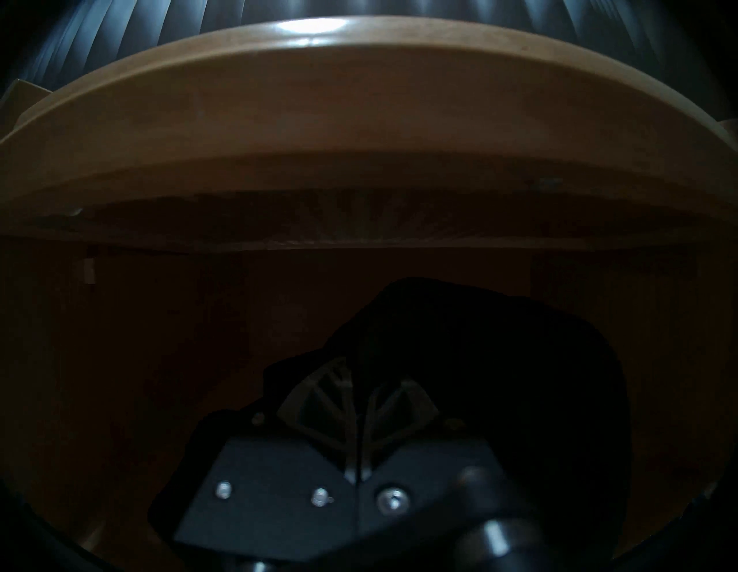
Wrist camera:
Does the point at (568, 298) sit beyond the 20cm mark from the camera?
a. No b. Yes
b.
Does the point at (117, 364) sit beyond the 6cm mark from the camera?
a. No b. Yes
b.
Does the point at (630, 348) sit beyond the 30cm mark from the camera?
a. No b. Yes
a.
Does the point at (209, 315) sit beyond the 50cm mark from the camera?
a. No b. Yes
a.
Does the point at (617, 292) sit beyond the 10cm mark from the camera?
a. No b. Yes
b.
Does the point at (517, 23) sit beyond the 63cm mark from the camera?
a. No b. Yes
b.
